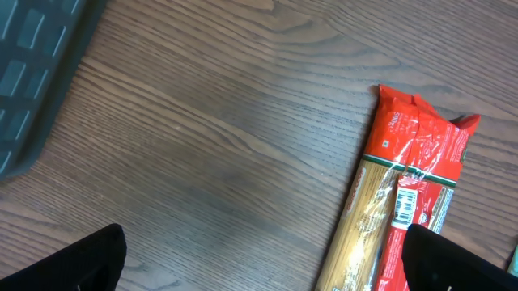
Input: Does the pasta packet at pixel 418,142 lie closer than 10 cm to the tips of the claw? (Y/N)
Output: N
